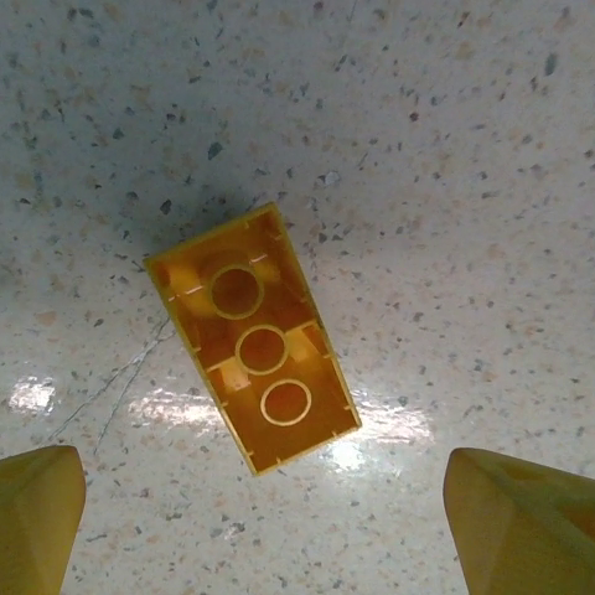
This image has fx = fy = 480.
how far is the hand from the yellow-orange brick at (x=253, y=337) at the finger tips
Give it in centimeters.
The yellow-orange brick at (x=253, y=337) is 3.5 centimeters away.
